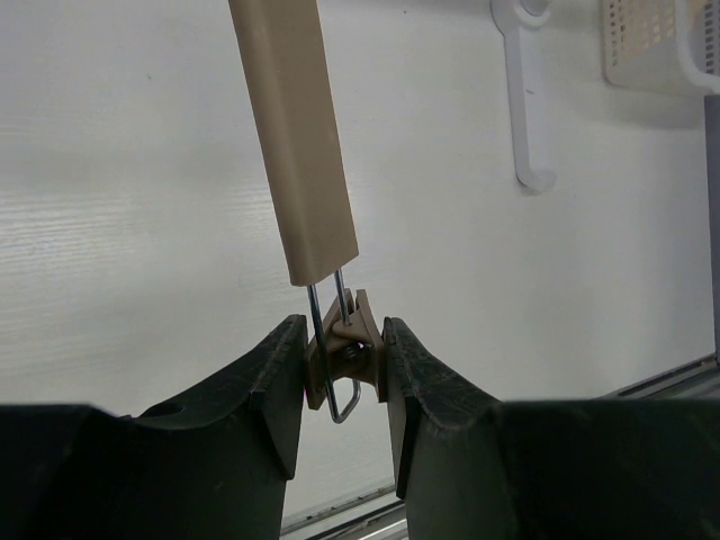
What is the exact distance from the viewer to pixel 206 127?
0.316 meters

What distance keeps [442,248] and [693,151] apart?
460 mm

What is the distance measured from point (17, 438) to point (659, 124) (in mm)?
710

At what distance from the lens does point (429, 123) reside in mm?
403

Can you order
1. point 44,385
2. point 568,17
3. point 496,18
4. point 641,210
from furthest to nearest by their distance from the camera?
1. point 641,210
2. point 568,17
3. point 496,18
4. point 44,385

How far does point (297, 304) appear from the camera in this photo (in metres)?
0.350

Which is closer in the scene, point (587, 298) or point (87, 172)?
point (87, 172)

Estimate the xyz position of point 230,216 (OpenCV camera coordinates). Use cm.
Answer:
(-9.8, -4.4, 32.5)

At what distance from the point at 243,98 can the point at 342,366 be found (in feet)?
0.876

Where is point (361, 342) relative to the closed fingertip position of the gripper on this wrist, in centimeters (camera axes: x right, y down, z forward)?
(0.5, 0.1, -3.5)

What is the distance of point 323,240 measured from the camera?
0.405ft

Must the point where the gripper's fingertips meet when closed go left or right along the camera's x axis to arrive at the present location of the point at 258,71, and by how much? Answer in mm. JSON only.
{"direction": "left", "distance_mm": 20}

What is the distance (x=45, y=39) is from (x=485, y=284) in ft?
1.286

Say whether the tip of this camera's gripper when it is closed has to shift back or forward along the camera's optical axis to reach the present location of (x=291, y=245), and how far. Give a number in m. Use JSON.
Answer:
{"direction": "back", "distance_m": 0.032}

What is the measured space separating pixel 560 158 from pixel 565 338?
0.201 metres

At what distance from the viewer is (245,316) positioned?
0.331m

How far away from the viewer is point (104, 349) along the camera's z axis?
0.289m

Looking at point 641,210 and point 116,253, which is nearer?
point 116,253

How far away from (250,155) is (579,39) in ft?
1.346

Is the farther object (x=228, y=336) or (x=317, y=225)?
(x=228, y=336)

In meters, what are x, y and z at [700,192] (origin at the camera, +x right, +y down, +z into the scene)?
(0.480, -0.119, 0.620)

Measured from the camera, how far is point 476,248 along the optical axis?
0.432m

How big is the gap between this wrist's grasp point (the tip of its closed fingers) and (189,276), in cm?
20.2

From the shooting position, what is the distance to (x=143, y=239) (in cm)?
29.9

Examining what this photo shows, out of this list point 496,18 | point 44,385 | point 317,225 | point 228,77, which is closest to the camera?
point 317,225

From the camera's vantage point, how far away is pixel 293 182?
114 mm

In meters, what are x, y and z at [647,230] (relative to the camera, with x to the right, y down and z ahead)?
(0.367, -0.060, 0.563)
